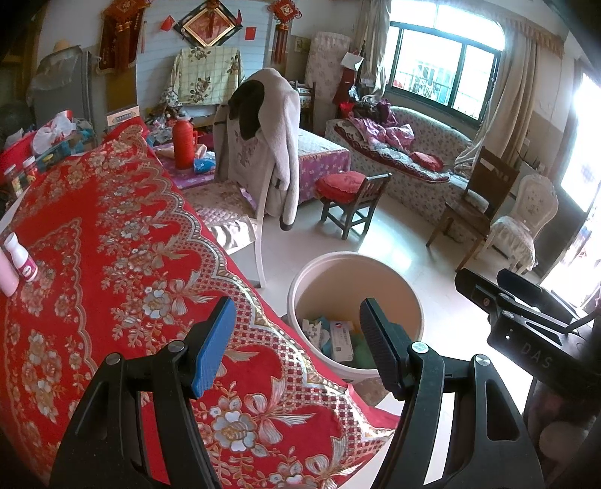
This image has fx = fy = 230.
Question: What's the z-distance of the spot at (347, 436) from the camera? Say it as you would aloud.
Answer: One hundred ninety-three millimetres

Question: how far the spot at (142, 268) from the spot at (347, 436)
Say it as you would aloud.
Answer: Three hundred eighty-nine millimetres

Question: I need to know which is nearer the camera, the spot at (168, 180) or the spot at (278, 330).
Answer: The spot at (278, 330)

